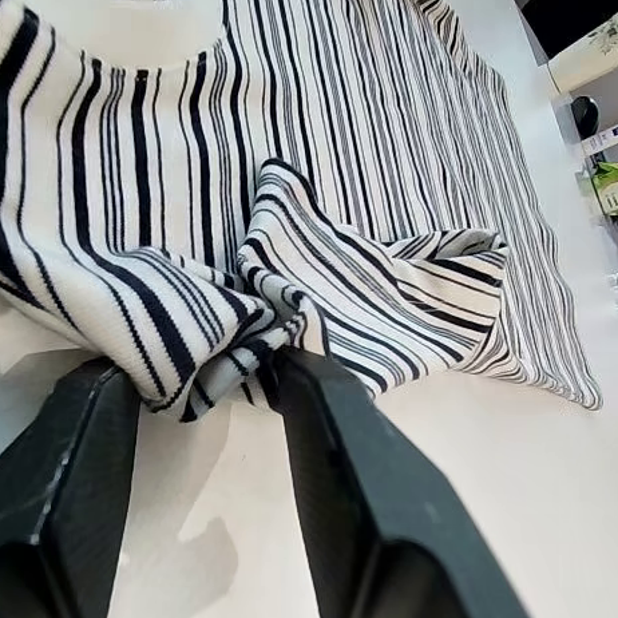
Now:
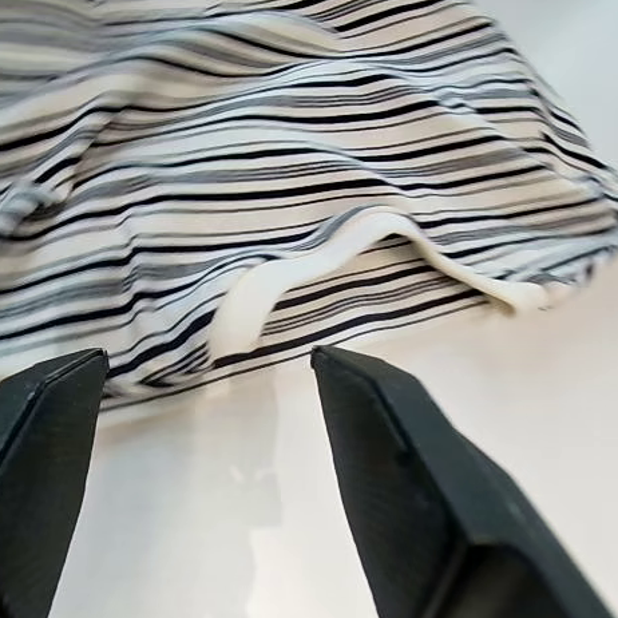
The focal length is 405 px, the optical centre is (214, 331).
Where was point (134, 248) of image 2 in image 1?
moved
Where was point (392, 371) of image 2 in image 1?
on the gripper
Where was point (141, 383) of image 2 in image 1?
moved
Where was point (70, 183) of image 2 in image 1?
moved
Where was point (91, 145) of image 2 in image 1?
moved
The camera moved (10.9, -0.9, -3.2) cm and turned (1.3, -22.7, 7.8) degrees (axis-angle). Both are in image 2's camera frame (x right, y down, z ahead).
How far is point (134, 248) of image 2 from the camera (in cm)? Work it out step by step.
Match in image 1: it moved, so can't triangulate
Estimated depth ≈ 14.8 cm
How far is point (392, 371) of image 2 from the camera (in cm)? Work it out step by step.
Match in image 1: it moves with the camera, so can't triangulate
Estimated depth ≈ 7.6 cm
